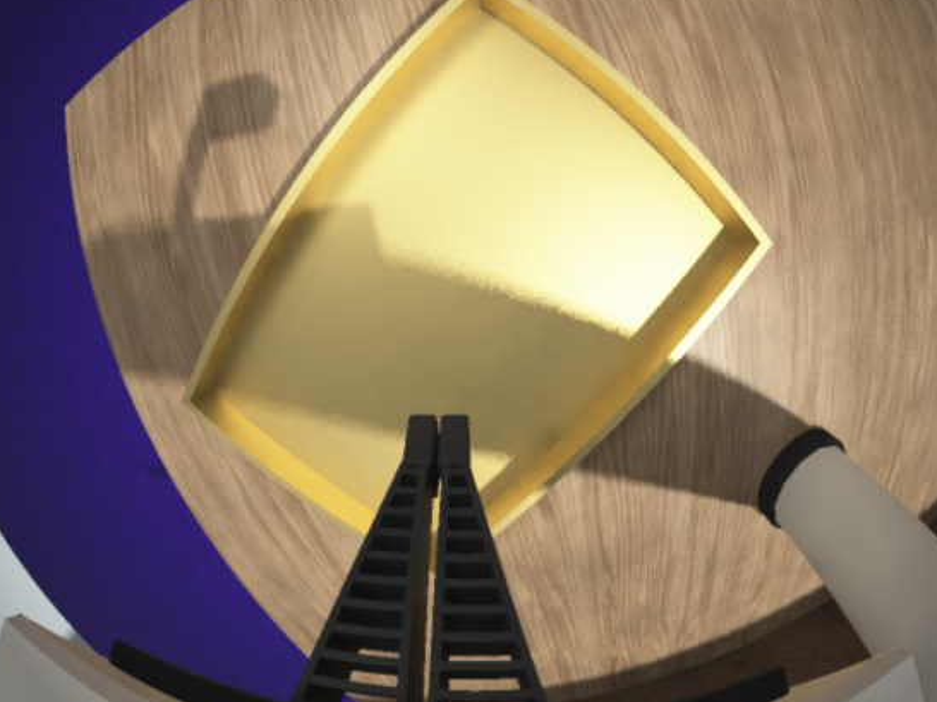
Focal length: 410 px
1. Compared with the jaws, is the surface at 143,112 on the left or the right?
left
2. How much reach is still needed along the approach axis to get level with the tray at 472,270? Give it in cm. Just the number.
12.5
3. gripper axis vs the tray: inside 4 centimeters?
yes
4. How far are the pincers' tips from the surface at 500,35? Give it in cm. Just the number.
20.0
5. Fingertips to the surface at 812,313: how far? Give it in cm. Just the number.
27.3
6. How much more must the gripper move forward for its fingers to be level with the surface at 143,112? Give it in cm. Just the number.
17.5
